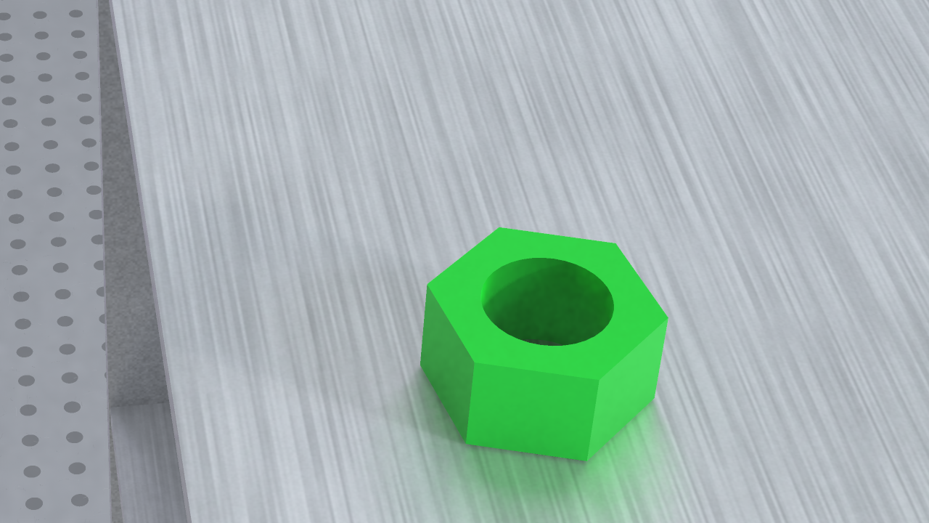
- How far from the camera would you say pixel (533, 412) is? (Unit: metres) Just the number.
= 0.43
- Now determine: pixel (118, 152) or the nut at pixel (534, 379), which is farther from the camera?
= pixel (118, 152)
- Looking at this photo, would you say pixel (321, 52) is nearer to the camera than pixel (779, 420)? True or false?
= False.
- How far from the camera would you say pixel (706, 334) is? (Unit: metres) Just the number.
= 0.47
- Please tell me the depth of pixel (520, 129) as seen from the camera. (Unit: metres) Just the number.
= 0.51
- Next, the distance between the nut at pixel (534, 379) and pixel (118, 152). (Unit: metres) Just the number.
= 0.22
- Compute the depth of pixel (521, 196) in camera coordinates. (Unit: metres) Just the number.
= 0.49
